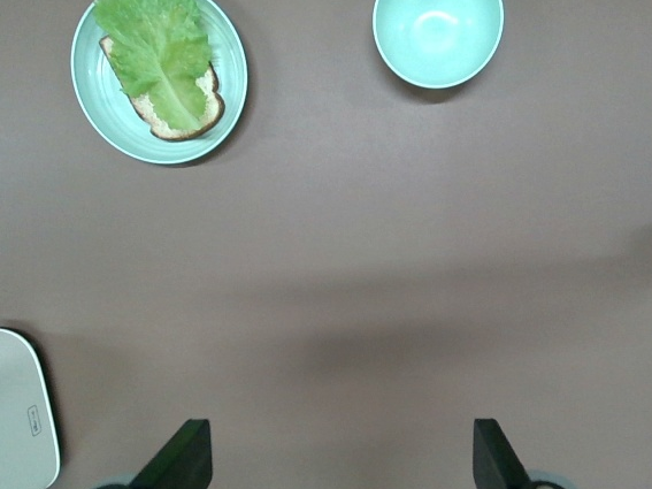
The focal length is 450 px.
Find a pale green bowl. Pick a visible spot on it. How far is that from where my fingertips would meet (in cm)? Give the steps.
Where the fingertips would meet: pixel (343, 429), depth ≈ 16.4 cm
Pale green bowl: pixel (437, 28), depth ≈ 49.9 cm
Forward = object depth − fingertip depth = 49.9 − 16.4 = 33.5 cm
Right of the fingertips ≈ 8.5 cm
Down from the fingertips ≈ -32.4 cm
Distance = √(forward² + right² + down²) = √(33.5² + 8.5² + (-32.4)²) = 47.4 cm
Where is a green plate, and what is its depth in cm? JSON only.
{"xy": [236, 76], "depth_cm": 50.8}
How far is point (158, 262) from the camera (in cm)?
55.8
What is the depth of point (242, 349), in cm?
57.8
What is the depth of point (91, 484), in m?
0.62
